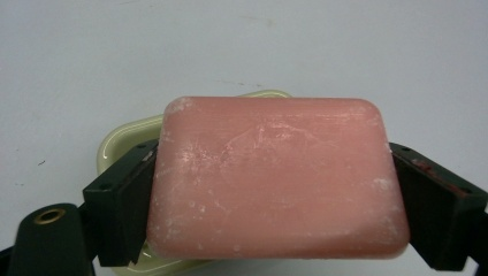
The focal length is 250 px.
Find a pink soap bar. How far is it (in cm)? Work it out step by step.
Location: (275, 188)
Edge pixels: (278, 98), (278, 257)
Span in the image = 257 − 98 = 159 px
True span ≈ 4.7 cm
Distance from the camera = focal length × true span ÷ span in the image = 250 × 4.7 ÷ 159 = 7.4 cm
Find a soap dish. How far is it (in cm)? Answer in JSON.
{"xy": [140, 130], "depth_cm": 14.5}
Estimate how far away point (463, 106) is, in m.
0.203
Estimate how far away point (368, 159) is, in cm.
7.4
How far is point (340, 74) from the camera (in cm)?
20.9
